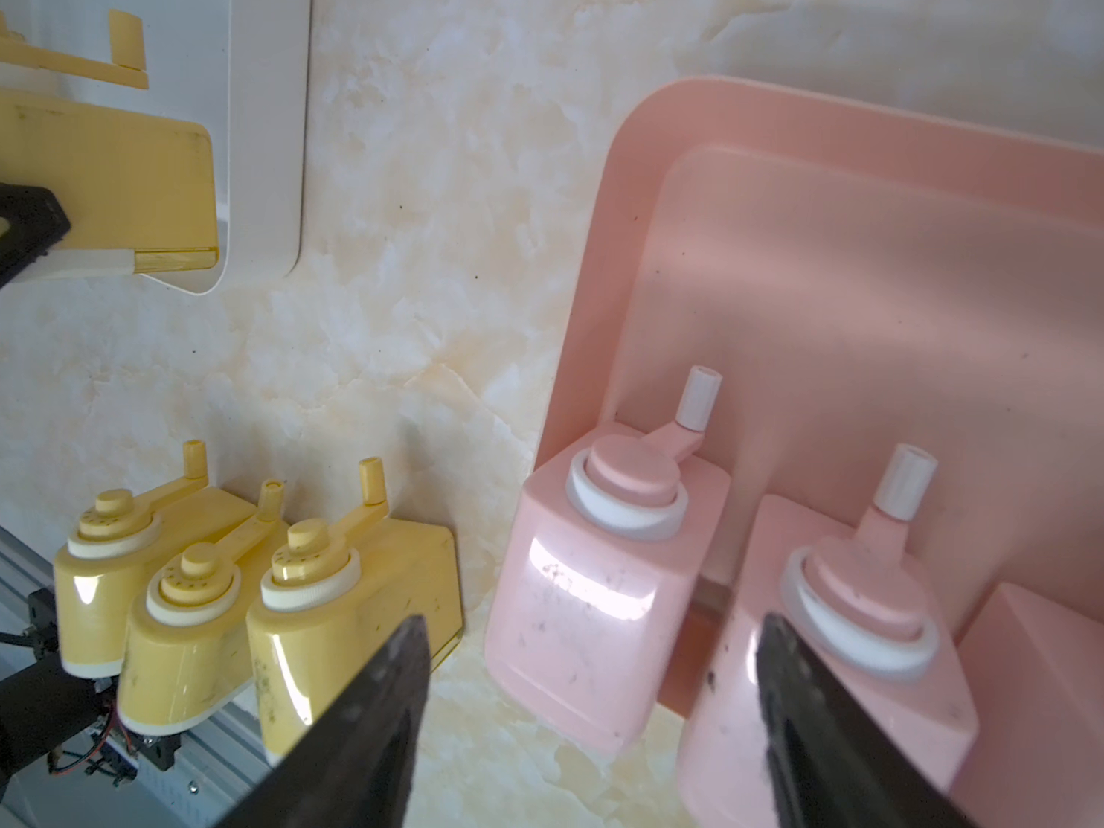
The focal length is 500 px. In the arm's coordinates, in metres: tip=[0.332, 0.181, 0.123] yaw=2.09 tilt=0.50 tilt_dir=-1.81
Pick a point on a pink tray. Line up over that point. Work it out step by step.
Pink tray: at (1042, 309)
Going straight down, the gripper lands at: (644, 567)
Gap right in the picture ~ 0.100 m
Gap up in the picture ~ 0.060 m
Picture right, in the arm's axes = (cos(yaw), sin(yaw)) = (cos(2.09), sin(2.09)) = (-0.496, 0.868)
Picture up, in the arm's axes = (-sin(yaw), cos(yaw)) = (-0.868, -0.496)
Move = gap right * picture right + gap up * picture up = 0.100 * (-0.496, 0.868) + 0.060 * (-0.868, -0.496) = (-0.102, 0.057) m
Goal = tip + move = (0.332, 0.181) + (-0.102, 0.057) = (0.230, 0.238) m
Length of the move = sqrt((-0.102)**2 + 0.057**2) = 0.117 m
Lined up to begin with (within 0.02 m)? 0.117 >= 0.02, so no
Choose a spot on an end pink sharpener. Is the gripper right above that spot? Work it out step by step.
End pink sharpener: at (620, 504)
Going straight down, the gripper lands at: (644, 567)
Gap right in the picture ~ -0.008 m
Gap up in the picture ~ 0.013 m
Picture right, in the arm's axes = (cos(yaw), sin(yaw)) = (cos(2.09), sin(2.09)) = (-0.496, 0.868)
Picture up, in the arm's axes = (-sin(yaw), cos(yaw)) = (-0.868, -0.496)
Move = gap right * picture right + gap up * picture up = -0.008 * (-0.496, 0.868) + 0.013 * (-0.868, -0.496) = (-0.007, -0.013) m
Goal = tip + move = (0.332, 0.181) + (-0.007, -0.013) = (0.325, 0.168) m
Length of the move = sqrt((-0.007)**2 + (-0.013)**2) = 0.015 m
Lined up (within 0.02 m)? 0.015 < 0.02, so yes
